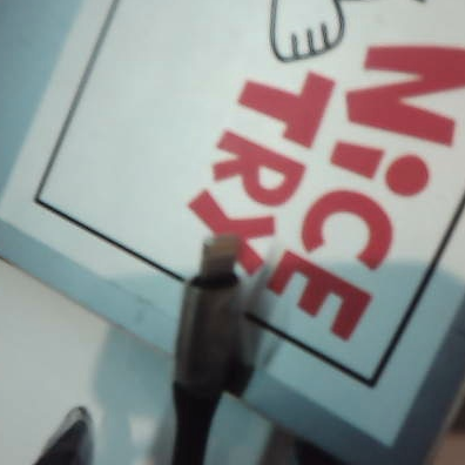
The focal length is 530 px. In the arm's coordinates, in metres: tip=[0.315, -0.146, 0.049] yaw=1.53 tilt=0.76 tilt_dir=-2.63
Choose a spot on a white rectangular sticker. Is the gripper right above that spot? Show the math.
White rectangular sticker: pixel (323, 139)
Going straight down, the gripper lands at: (186, 435)
Offset right in the image ≈ 0.025 m
Offset up in the image ≈ 0.052 m
Image right, in the arm's axes = (cos(yaw), sin(yaw)) = (cos(1.53), sin(1.53)) = (0.041, 0.999)
Image up, in the arm's axes = (-sin(yaw), cos(yaw)) = (-0.999, 0.041)
Move = offset right × image right + offset up × image up = 0.025 × (0.041, 0.999) + 0.052 × (-0.999, 0.041) = (-0.051, 0.027) m
Target = tip + move = (0.315, -0.146) + (-0.051, 0.027) = (0.264, -0.119) m
Length of the move = √((-0.051)² + 0.027²) = 0.058 m
Lined up (within 0.02 m)? 0.058 ≥ 0.02, so no
